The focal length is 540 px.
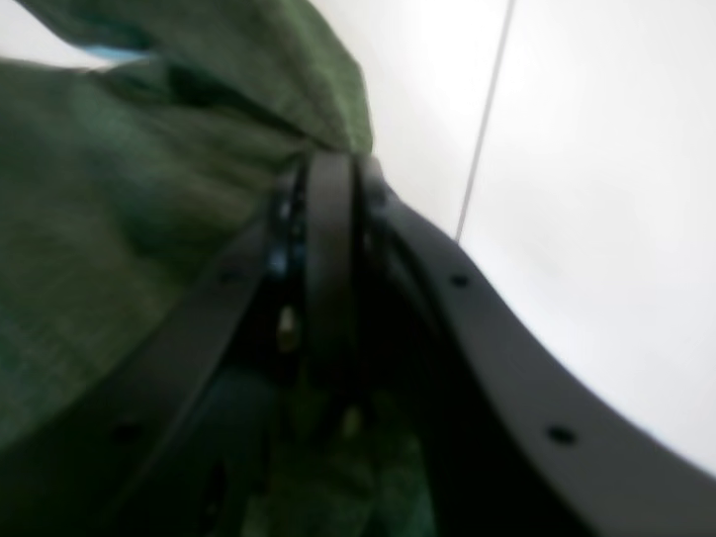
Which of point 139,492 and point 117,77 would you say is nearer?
point 139,492

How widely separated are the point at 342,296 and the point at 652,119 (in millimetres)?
123

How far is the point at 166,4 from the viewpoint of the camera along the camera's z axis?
0.146 meters

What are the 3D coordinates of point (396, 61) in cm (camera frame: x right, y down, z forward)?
(1.2, -6.4, 16.5)

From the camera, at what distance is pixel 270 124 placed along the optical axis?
0.148 m

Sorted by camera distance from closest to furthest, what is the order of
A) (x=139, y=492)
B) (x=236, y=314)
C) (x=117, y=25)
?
(x=139, y=492)
(x=236, y=314)
(x=117, y=25)

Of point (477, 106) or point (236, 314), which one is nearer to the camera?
point (236, 314)

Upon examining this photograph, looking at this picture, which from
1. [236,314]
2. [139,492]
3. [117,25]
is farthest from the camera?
[117,25]

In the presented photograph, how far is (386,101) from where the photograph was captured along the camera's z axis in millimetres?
167

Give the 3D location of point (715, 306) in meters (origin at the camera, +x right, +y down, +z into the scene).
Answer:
(0.110, 0.011, 0.171)

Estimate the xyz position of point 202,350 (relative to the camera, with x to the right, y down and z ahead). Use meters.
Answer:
(-0.020, 0.010, 0.069)

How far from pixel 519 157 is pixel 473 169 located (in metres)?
0.014

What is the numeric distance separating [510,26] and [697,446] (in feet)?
0.475

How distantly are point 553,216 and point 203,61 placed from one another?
0.372 ft

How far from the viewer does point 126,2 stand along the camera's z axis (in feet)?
0.485

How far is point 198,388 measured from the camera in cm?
6.3

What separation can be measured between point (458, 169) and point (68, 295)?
0.122 metres

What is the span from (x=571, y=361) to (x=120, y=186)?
0.148m

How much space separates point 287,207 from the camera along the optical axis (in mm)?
100

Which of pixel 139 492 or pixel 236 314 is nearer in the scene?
pixel 139 492

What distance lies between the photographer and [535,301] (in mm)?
174

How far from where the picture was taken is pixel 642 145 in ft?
0.541

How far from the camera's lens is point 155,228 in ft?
0.501
